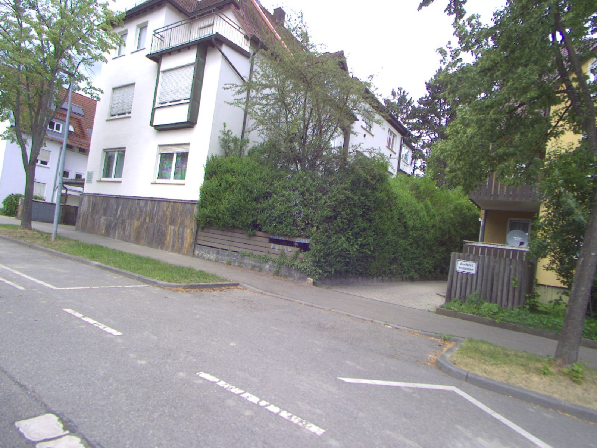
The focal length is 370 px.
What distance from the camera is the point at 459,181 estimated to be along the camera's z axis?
6775 mm

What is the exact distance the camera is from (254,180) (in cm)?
1245

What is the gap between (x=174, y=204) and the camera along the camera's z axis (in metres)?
15.0

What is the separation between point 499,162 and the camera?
5.99 metres

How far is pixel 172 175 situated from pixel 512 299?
1320 centimetres

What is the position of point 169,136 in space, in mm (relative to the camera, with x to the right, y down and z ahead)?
(-5506, -3590, 16011)

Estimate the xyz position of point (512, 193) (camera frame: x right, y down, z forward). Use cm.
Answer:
(803, -108, 1367)

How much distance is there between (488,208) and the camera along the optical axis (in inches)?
641

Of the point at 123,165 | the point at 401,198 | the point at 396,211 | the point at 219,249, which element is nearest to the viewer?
the point at 219,249

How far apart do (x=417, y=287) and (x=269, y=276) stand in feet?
23.2

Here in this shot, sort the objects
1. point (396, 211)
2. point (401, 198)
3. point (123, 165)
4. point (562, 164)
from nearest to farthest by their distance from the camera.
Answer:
point (562, 164)
point (396, 211)
point (401, 198)
point (123, 165)

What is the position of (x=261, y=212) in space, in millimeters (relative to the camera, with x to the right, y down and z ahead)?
(-1213, -353, 12215)

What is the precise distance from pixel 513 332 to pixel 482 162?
3.81 m

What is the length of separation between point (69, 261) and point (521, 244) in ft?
48.9

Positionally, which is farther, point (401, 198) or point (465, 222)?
point (465, 222)

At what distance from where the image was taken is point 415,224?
57.3 feet

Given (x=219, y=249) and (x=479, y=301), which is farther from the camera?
(x=219, y=249)

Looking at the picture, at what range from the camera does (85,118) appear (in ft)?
121

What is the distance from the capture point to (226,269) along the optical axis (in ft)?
39.3

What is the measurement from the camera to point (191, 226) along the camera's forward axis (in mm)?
14295

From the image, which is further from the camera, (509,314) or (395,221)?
(395,221)

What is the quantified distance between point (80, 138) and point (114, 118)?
18788mm

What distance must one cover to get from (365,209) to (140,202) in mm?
10029
